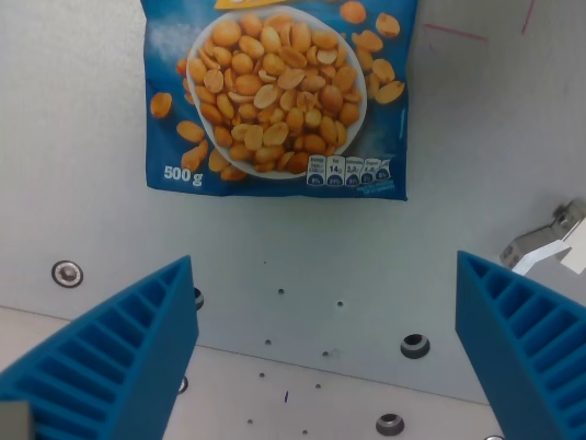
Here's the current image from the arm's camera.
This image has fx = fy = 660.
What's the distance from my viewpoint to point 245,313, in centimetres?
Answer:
45.0 cm
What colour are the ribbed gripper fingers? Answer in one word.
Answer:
Blue
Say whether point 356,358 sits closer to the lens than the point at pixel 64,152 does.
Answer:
nope
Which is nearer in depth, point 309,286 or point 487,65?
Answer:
point 487,65
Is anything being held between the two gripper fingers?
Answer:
No, nothing is.
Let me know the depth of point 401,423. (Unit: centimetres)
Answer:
48.9 cm
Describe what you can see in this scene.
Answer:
A packet of nuts lies on a pale grey surface at the top of the view, with two ribbed gripper fingers reaching in from the lower left and right. The lower part of the surface has several small holes and dark-rimmed round fittings. At the right edge there is a small metallic object next to something white.
